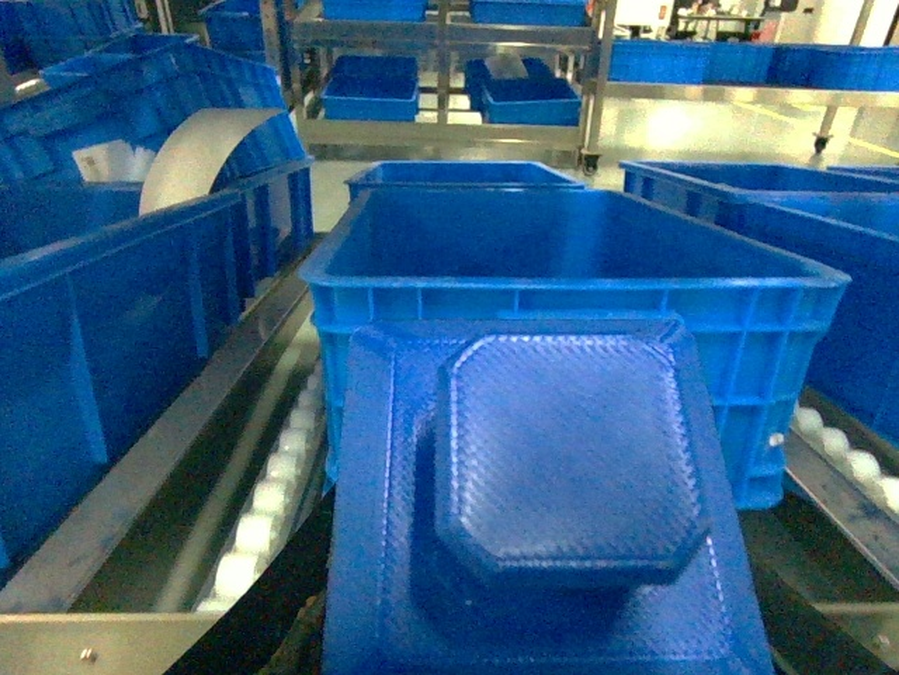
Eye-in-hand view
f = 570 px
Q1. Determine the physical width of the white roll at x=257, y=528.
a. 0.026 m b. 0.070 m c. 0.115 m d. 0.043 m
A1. a. 0.026 m

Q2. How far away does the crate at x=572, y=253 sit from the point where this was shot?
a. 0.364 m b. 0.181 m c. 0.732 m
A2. c. 0.732 m

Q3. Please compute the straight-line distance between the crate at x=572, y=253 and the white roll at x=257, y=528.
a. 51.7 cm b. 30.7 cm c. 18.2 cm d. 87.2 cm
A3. a. 51.7 cm

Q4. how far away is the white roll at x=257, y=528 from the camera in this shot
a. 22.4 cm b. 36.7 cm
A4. b. 36.7 cm

